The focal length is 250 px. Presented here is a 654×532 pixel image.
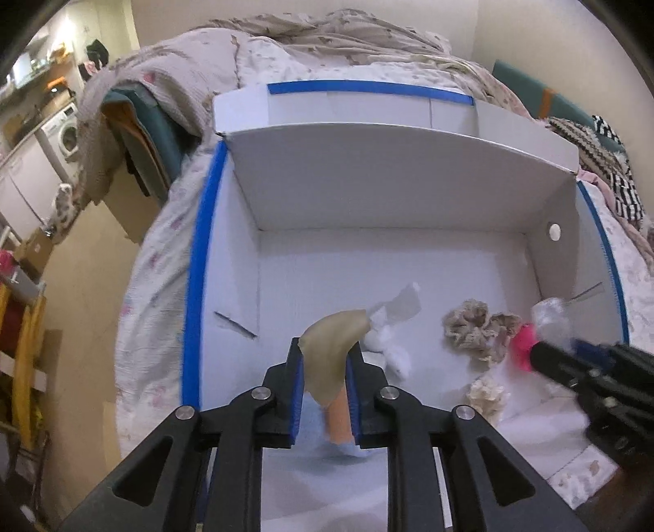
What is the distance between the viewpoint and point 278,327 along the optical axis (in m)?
0.218

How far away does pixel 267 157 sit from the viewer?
0.527 feet

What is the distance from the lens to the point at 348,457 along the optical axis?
0.170 meters

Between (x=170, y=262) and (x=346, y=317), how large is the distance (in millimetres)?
245

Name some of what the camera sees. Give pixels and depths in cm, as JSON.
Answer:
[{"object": "open white cardboard box", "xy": [368, 192], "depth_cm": 20.2}]

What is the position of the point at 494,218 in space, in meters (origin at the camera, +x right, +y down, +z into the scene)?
(0.190, -0.067, 0.229)

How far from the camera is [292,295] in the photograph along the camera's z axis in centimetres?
22.8

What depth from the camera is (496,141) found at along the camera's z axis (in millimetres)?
282

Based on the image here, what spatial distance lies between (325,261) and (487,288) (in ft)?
0.571

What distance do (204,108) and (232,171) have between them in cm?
36.1

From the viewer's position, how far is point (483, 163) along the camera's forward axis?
0.527ft

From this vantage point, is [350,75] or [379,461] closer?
[379,461]

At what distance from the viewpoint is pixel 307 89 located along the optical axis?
0.984 feet

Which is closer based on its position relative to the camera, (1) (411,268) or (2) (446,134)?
(2) (446,134)

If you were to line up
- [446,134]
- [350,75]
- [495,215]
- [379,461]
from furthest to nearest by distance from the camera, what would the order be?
[350,75]
[495,215]
[379,461]
[446,134]

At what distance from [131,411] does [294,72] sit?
3.206ft

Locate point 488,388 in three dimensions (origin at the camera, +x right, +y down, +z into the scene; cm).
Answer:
(14.0, 9.3, 16.6)

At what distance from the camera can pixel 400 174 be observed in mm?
180
